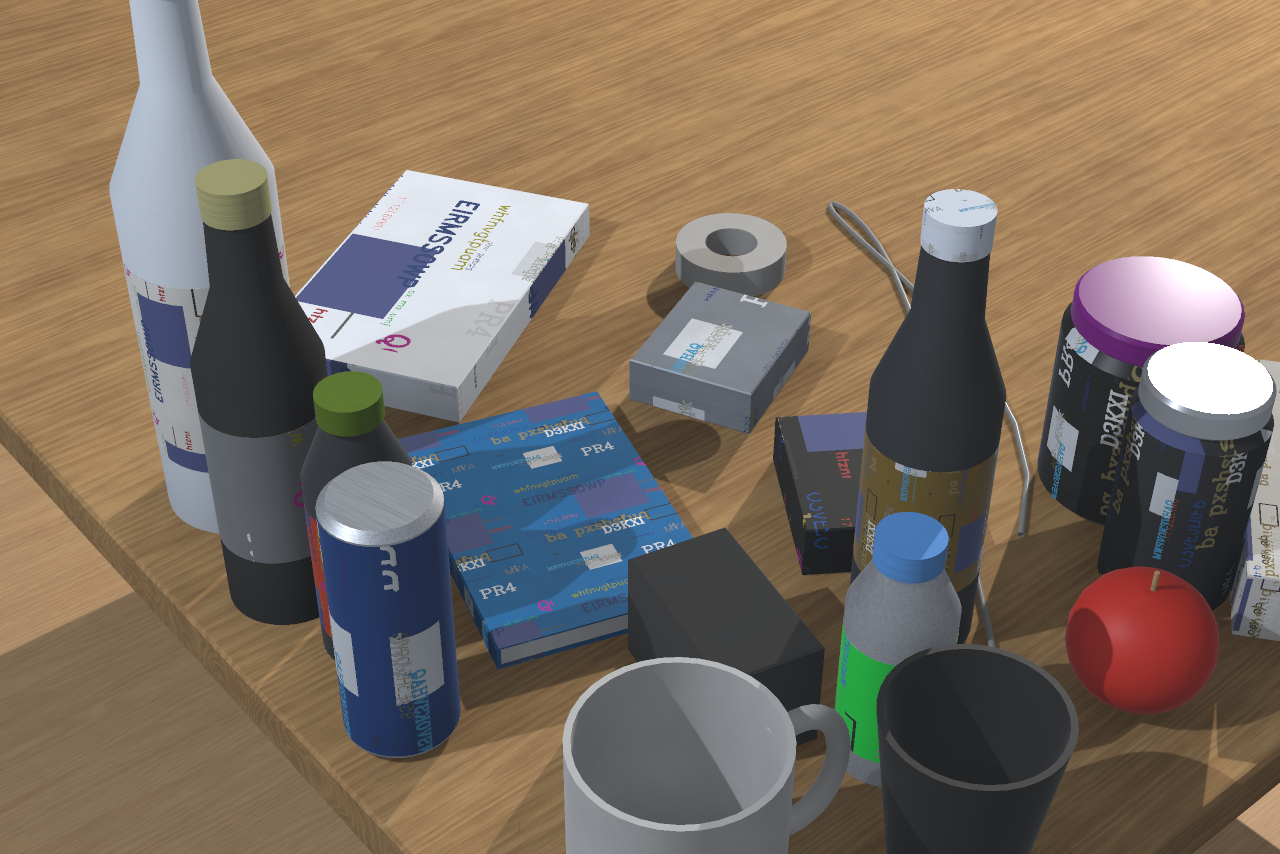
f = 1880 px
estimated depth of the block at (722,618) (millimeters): 830
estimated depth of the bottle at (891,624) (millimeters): 776
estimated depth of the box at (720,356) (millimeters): 1039
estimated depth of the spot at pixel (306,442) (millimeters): 852
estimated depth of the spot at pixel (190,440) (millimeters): 928
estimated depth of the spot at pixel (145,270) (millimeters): 871
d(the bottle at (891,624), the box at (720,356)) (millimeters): 295
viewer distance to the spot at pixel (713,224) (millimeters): 1165
